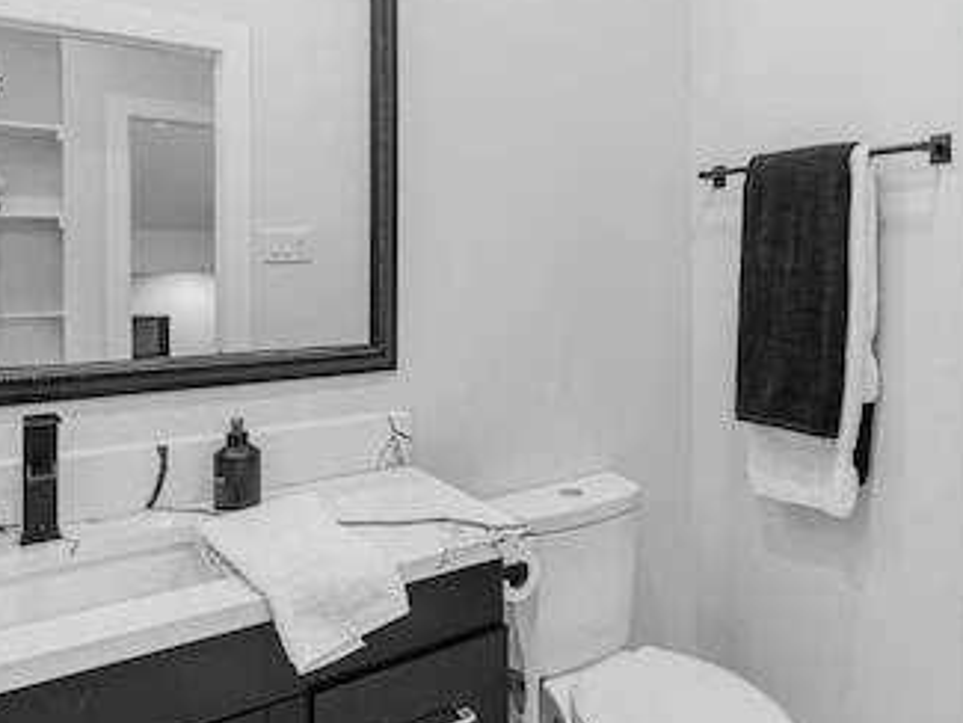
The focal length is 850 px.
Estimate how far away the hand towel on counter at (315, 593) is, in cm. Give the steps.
Edge pixels: (259, 505), (361, 648)
Physical span: about 24.0 cm
Apparent span = sqrt((361 - 259)^2 + (648 - 505)^2) = 176 px
Depth = focal length * physical span / apparent span = 850 * 24.0 / 176 = 115.9 cm
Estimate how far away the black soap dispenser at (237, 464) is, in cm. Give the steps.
Edge pixels: (237, 417), (237, 511)
Physical span: about 15.8 cm
Apparent span = 511 - 417 = 94 px
Depth = focal length * physical span / apparent span = 850 * 15.8 / 94 = 142.9 cm
